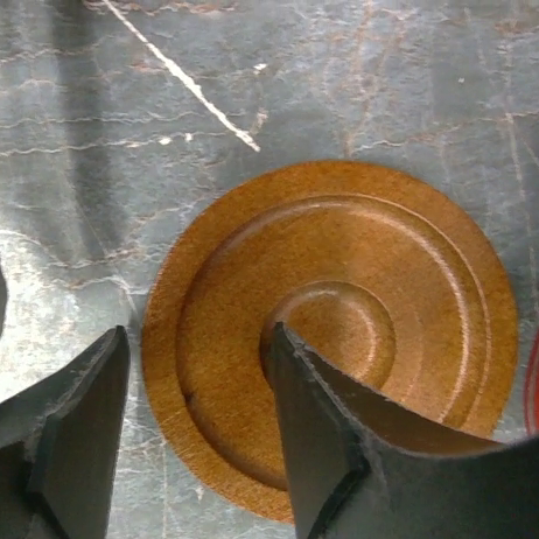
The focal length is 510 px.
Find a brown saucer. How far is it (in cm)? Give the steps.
Pixel: (333, 250)
Endpoints: (150, 402), (493, 254)
Size in pixels = √((493 − 150)² + (402 − 254)²) = 374 px
Actual size ≈ 10.9 cm
Depth = focal length × actual size / size in pixels = 510 × 10.9 / 374 = 14.9 cm
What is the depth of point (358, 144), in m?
0.150
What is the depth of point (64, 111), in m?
0.150
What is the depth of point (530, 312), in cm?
15.5
